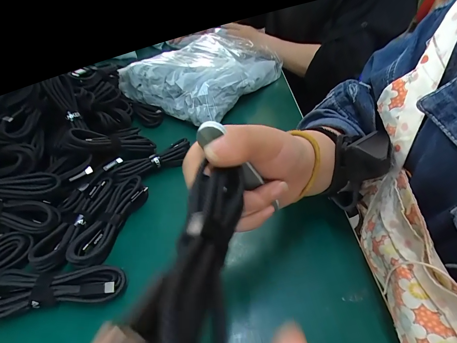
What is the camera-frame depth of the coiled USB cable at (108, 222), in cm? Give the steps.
Edge pixels: (142, 183), (74, 267)
Real span across the view ≈ 11.4 cm
Span in the image = √((142 - 74)² + (267 - 183)²) = 108 px
Focal length ≈ 260 px
Distance from the camera = focal length · real span / span in the image = 260 · 11.4 / 108 = 27.4 cm
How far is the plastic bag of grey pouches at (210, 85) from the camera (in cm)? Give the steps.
Edge pixels: (140, 101), (269, 51)
Real span across the view ≈ 28.9 cm
Span in the image = √((269 - 140)² + (101 - 51)²) = 138 px
Distance from the camera = focal length · real span / span in the image = 260 · 28.9 / 138 = 54.4 cm
